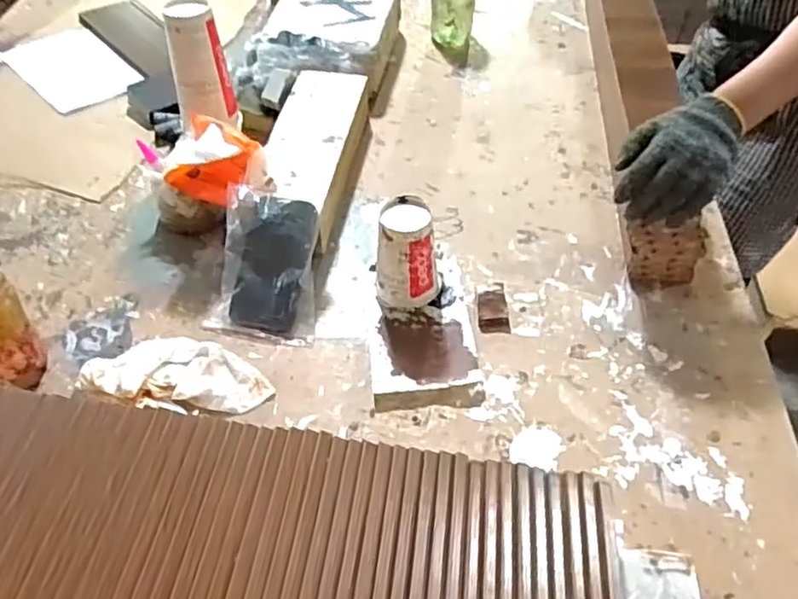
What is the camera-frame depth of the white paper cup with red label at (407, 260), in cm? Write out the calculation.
Edges: (404, 195), (410, 311)
Physical size across the line of sight ~ 14.1 cm
Size in pixels = sqrt((410 - 404)**2 + (311 - 195)**2) = 116 px
Focal length ~ 670 px
Distance from the camera = focal length * physical size / size in pixels = 670 * 14.1 / 116 = 81.4 cm
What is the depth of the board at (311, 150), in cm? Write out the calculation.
Edges: (367, 83), (316, 244)
Physical size across the line of sight ~ 25.2 cm
Size in pixels = sqrt((367 - 316)**2 + (244 - 83)**2) = 169 px
Distance from the camera = focal length * physical size / size in pixels = 670 * 25.2 / 169 = 99.9 cm
